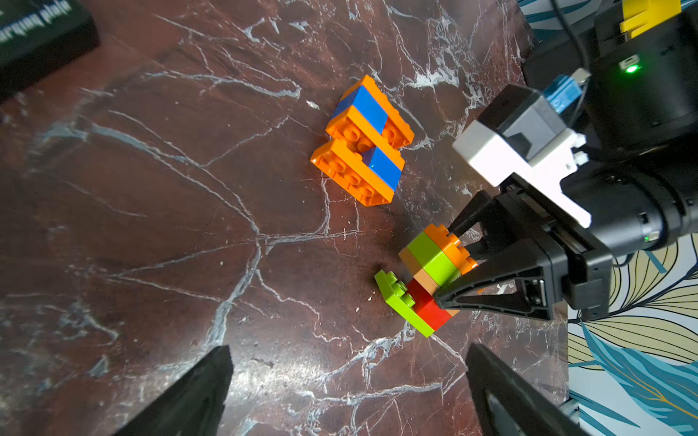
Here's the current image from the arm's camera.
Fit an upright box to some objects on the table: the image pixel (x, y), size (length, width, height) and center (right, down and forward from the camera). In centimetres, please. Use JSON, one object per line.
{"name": "orange blue toy brick assembly", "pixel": [346, 167], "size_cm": [6.4, 1.3, 3.1], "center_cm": [0.1, -2.9, 18.9]}

